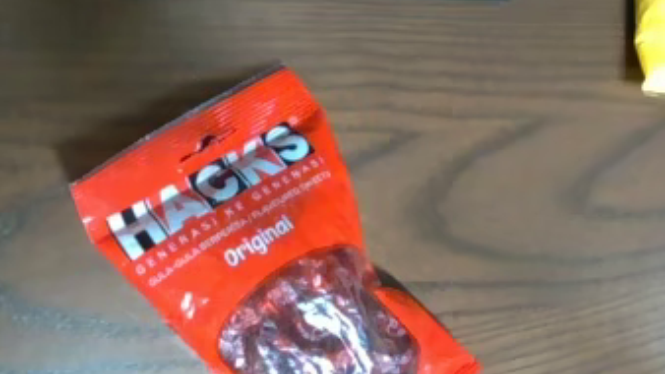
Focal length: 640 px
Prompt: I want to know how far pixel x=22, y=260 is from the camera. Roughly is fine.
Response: 24 centimeters.

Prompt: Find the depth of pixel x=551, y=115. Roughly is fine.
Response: 36 centimeters.

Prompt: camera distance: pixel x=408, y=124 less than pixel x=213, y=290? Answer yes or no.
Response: No.

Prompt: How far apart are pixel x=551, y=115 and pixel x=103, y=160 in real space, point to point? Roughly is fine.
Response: 24 centimeters.

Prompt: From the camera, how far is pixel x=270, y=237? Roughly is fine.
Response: 25 centimeters.

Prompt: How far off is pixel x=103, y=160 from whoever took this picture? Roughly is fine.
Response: 25 centimeters.

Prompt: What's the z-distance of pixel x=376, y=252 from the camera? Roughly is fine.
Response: 30 centimeters.

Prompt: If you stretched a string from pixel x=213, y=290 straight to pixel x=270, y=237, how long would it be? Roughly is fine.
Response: 3 centimeters.

